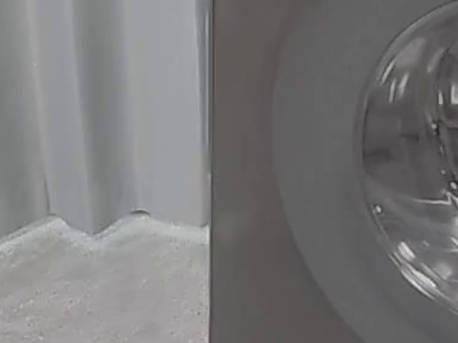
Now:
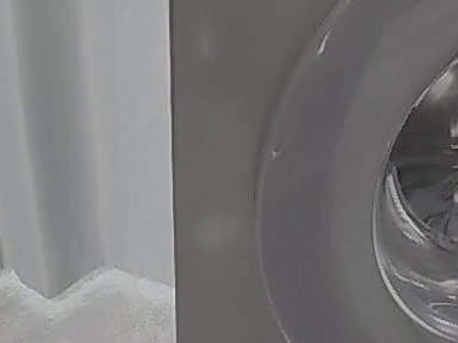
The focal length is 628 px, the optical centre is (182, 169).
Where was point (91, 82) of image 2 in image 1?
[129, 58]
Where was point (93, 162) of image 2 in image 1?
[129, 127]
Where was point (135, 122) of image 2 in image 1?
[167, 92]
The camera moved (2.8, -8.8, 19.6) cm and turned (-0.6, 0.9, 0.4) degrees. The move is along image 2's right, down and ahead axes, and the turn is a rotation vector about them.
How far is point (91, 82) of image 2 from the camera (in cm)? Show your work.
Same point in image 1: (129, 58)
Lens distortion: small
Without the rotation = (129, 58) rotated by (0.6, -0.9, -0.4) degrees = (118, 51)
Disparity in y = 51 − 82 = -31 px
Pixels from centre = 51 − 169 = -118 px
Depth = (focal length × move down − pixels from centre × move ahead) / disparity = (628 × (-8.8) − (-118) × 19.6) / (-31) = (-5526.4 − (-2312.8)) / (-31) = -3213.6 / (-31) = 103.7 cm
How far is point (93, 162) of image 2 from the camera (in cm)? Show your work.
Same point in image 1: (129, 127)
Lens distortion: small
Without the rotation = (129, 127) rotated by (0.6, -0.9, -0.4) degrees = (119, 121)
Disparity in y = 121 − 162 = -41 px
Pixels from centre = 121 − 169 = -48 px
Depth = (focal length × move down − pixels from centre × move ahead) / disparity = (628 × (-8.8) − (-48) × 19.6) / (-41) = (-5526.4 − (-940.8)) / (-41) = -4585.6 / (-41) = 111.8 cm
